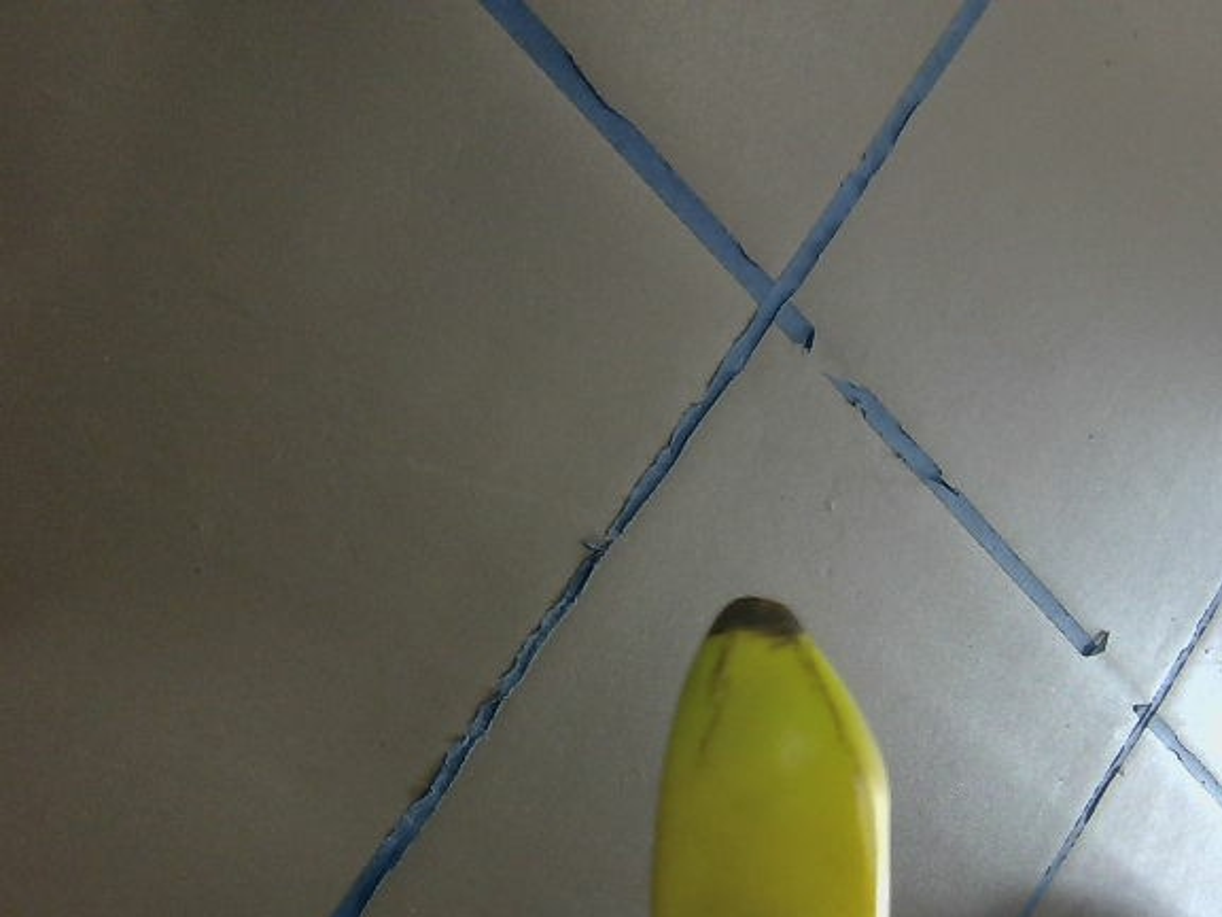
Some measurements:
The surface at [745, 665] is 16.7 centimetres above the work surface.
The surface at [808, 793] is 19.1 centimetres above the work surface.
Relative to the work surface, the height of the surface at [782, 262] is 0.0 centimetres.
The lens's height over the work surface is 28.9 centimetres.
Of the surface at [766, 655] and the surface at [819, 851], the surface at [766, 655] is lower.
